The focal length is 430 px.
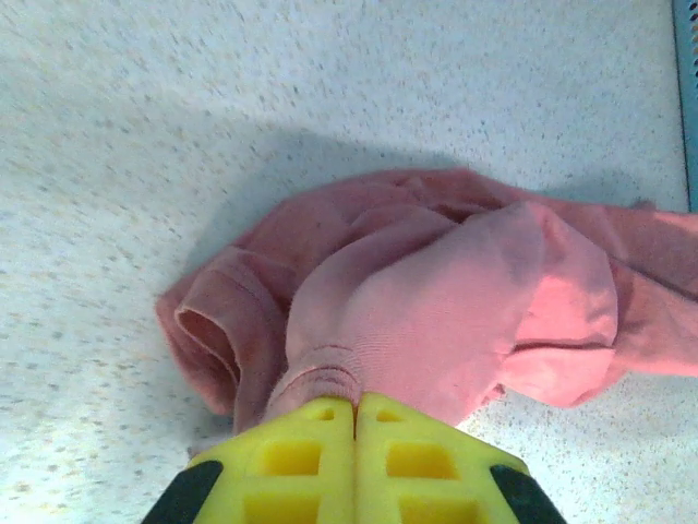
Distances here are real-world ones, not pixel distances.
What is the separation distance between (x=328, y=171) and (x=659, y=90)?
0.437 meters

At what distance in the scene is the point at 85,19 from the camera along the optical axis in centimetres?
25.4

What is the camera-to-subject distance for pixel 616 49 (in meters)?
0.465

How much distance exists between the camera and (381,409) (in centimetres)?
8.1

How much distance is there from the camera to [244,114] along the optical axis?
0.286m

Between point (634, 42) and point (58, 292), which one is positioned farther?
point (634, 42)

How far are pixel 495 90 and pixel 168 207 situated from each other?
299 millimetres

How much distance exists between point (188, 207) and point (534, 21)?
384 mm

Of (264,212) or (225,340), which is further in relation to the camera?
(264,212)

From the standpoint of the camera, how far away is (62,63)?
246 millimetres

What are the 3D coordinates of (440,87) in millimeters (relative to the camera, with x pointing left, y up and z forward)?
(-77, 146, 356)

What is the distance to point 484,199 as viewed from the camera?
1.093 ft

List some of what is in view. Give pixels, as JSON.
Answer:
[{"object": "pink t-shirt", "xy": [436, 307]}]

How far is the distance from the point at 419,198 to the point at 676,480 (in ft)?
1.222

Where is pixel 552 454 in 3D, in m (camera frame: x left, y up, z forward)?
(-0.167, -0.158, 0.345)

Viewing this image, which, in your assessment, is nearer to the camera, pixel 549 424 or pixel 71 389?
pixel 71 389

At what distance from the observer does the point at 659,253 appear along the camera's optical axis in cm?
36.9

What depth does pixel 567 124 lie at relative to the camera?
16.30 inches
